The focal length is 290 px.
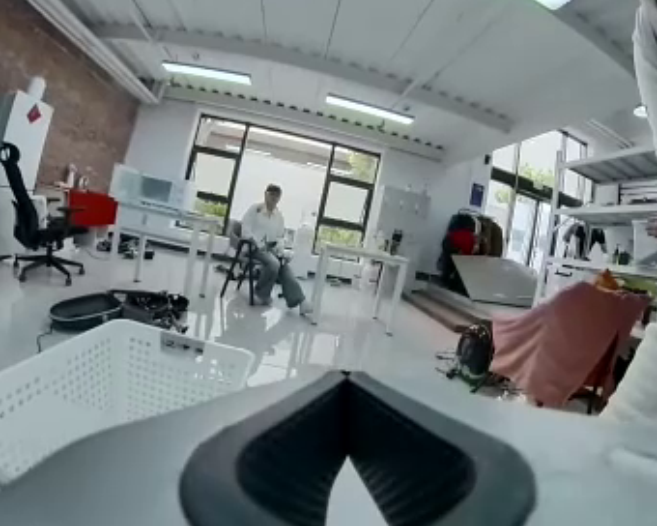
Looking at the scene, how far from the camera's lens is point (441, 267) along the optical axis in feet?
17.746

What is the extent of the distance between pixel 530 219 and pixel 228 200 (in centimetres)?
653.8

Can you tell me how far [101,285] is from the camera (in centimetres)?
231.1

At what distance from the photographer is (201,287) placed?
9.247ft

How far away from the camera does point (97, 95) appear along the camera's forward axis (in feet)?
10.666

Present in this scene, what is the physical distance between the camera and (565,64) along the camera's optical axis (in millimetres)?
1882

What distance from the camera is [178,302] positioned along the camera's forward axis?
2.193 metres

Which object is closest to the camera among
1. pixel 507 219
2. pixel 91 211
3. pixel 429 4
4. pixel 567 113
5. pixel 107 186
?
pixel 429 4

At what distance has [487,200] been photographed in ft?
18.168

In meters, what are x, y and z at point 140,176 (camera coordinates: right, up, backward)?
(-1.560, 0.672, -2.105)

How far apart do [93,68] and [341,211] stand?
4.666 m

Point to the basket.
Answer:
(78, 395)

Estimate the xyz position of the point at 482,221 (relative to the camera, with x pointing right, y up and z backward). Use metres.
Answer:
(2.973, 0.758, -5.170)

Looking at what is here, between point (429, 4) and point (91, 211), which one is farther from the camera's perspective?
point (91, 211)

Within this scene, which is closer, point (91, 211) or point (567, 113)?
point (567, 113)

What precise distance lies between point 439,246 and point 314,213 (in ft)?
8.347

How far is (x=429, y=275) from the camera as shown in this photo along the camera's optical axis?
217.04 inches

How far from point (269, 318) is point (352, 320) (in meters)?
0.908
